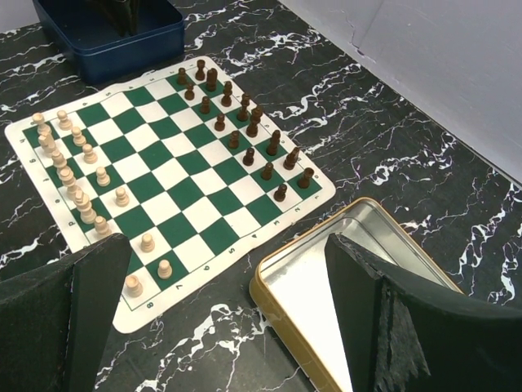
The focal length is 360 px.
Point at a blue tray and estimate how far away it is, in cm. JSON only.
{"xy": [107, 55], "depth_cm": 51.2}
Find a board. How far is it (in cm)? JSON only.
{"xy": [203, 204], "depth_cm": 45.7}
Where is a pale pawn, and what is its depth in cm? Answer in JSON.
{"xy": [64, 122], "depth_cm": 48.2}
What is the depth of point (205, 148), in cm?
50.5
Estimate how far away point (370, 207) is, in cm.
43.7
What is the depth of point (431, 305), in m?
0.07
